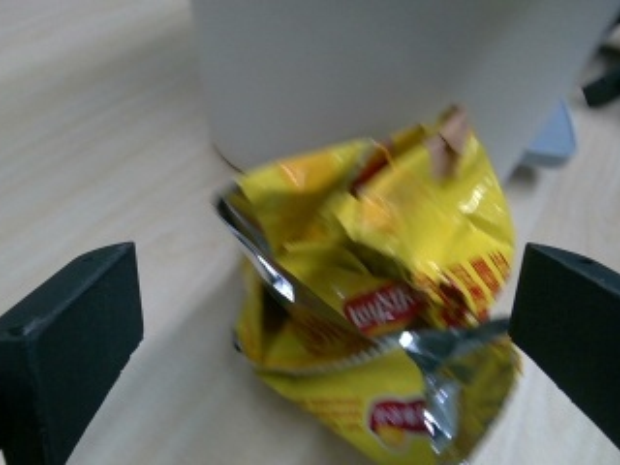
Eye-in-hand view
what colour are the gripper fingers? black
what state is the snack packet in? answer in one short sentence it's crumpled up.
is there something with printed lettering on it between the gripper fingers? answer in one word yes
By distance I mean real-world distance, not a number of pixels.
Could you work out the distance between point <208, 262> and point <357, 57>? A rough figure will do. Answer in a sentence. From point <208, 262> to point <357, 57> it is 11 centimetres.
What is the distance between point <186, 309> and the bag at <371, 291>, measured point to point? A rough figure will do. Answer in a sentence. distance from point <186, 309> to the bag at <371, 291> is roughly 10 centimetres
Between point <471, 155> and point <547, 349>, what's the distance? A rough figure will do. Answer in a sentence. A straight line from point <471, 155> to point <547, 349> would be 7 centimetres long.
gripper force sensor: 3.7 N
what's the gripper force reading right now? 3.7 N
